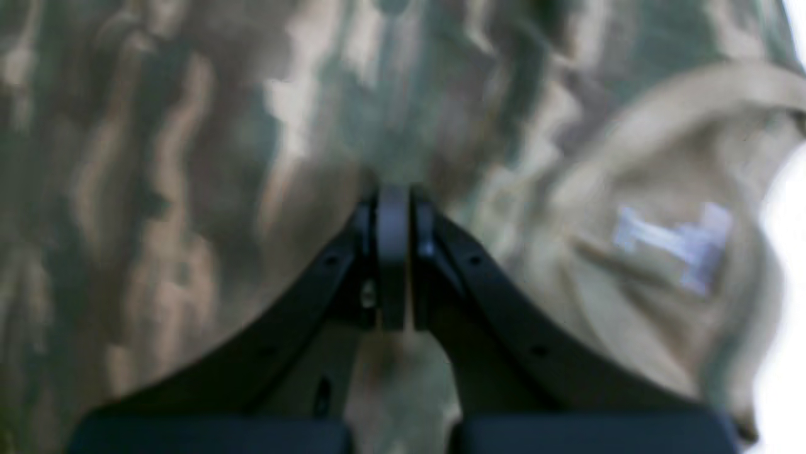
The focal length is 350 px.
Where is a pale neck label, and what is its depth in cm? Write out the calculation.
Position in the image: (670, 242)
Edge pixels: (618, 219), (723, 254)
Apparent size = √((723 − 618)² + (254 − 219)²) = 111 px
Physical size ≈ 5.3 cm
Distance from the camera = focal length × physical size ÷ apparent size = 350 × 5.3 ÷ 111 = 16.7 cm
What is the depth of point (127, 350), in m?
0.153
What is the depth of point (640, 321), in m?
0.157
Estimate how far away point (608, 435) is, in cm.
3.7
